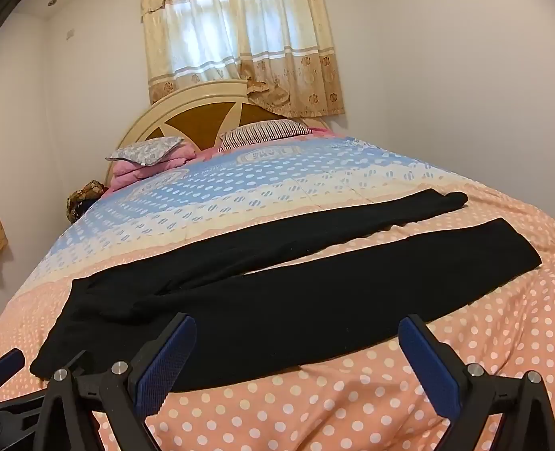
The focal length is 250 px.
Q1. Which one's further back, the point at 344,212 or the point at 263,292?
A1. Seen from the camera, of the point at 344,212 and the point at 263,292 the further one is the point at 344,212.

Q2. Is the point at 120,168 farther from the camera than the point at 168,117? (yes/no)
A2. no

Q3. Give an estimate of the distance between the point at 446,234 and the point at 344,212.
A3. The point at 344,212 lies at a distance from the point at 446,234 of about 20.2 centimetres.

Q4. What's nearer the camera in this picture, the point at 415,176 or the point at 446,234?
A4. Of the point at 415,176 and the point at 446,234, the shallower in depth is the point at 446,234.

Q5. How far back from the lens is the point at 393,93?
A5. From the viewpoint of this photo, the point at 393,93 is 170.5 centimetres away.

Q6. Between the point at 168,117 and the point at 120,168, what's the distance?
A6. The distance of the point at 168,117 from the point at 120,168 is about 59.7 centimetres.

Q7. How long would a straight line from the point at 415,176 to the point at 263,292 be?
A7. The 3D distance between the point at 415,176 and the point at 263,292 comes to 55.1 centimetres.

